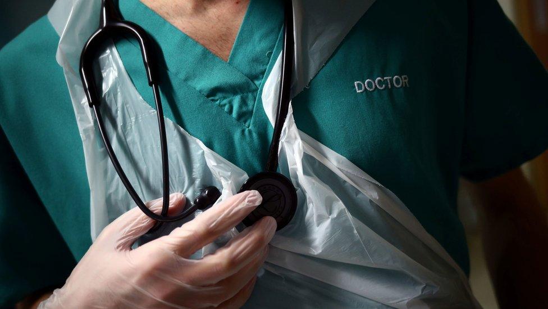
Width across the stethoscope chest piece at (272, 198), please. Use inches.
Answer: 1.8 inches
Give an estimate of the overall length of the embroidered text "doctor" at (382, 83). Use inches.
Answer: 1.8 inches
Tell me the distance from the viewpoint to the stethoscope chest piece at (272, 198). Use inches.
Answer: 22.9 inches
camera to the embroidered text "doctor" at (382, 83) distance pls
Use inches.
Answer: 23.7 inches
